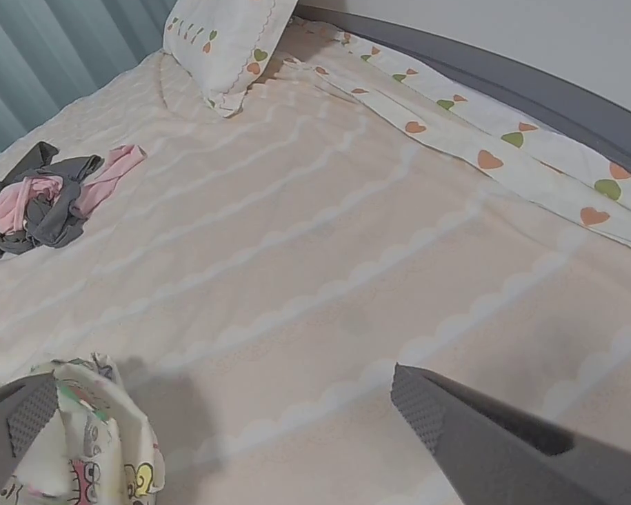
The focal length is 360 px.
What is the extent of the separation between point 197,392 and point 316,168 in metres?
0.253

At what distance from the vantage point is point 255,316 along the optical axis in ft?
0.930

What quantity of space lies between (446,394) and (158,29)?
1.659 meters

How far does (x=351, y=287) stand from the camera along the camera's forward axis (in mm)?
284

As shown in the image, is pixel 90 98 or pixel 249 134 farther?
pixel 90 98

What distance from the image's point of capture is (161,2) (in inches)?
46.36

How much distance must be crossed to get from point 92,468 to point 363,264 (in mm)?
234

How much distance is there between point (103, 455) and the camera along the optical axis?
161mm

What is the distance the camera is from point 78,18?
994 millimetres

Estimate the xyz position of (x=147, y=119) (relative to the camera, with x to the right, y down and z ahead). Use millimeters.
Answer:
(-316, -256, 604)

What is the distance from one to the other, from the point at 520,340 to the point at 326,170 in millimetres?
242

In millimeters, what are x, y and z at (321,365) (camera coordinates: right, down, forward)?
(6, 77, 247)

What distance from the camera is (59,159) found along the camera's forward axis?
650mm

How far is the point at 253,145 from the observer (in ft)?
1.482

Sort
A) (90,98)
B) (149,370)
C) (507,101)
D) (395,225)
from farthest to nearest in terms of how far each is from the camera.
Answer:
(90,98)
(507,101)
(395,225)
(149,370)

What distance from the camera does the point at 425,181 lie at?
13.03 inches

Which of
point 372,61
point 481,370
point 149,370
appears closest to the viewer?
point 481,370

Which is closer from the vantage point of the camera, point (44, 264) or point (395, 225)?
point (395, 225)

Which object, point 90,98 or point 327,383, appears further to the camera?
point 90,98

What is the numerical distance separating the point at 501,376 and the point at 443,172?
0.185 meters

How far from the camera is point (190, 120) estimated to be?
550 millimetres

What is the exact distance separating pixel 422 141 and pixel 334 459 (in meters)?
0.293

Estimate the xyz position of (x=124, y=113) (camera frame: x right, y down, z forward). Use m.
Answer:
(-0.415, -0.307, 0.674)
